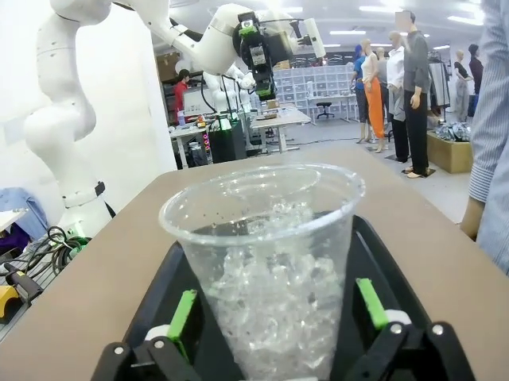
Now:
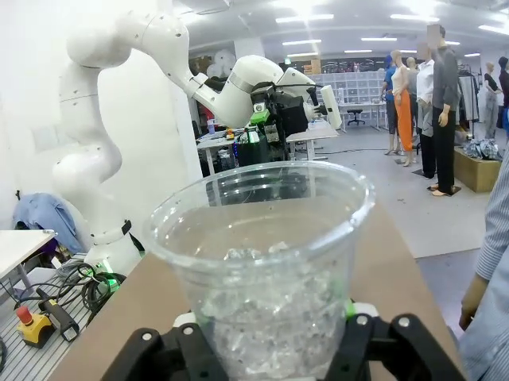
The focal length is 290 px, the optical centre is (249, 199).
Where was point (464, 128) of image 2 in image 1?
[436, 113]
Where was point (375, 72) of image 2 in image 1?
[344, 66]
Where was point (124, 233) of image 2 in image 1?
[97, 195]
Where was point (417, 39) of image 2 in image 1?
[386, 31]
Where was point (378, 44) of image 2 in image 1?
[347, 38]
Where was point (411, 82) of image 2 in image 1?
[381, 71]
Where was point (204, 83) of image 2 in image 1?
[185, 32]
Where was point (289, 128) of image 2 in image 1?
[275, 57]
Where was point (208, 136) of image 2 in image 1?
[179, 127]
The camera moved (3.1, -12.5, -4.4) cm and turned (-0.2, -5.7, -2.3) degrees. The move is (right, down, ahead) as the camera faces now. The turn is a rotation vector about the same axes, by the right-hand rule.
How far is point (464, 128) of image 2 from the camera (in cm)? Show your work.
In image 1: (436, 113)
Lens distortion: too large to triangulate
Depth by eye ≈ 333.2 cm
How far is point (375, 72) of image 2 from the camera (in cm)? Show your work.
In image 1: (344, 66)
Lens distortion: too large to triangulate
Depth by eye ≈ 501.0 cm
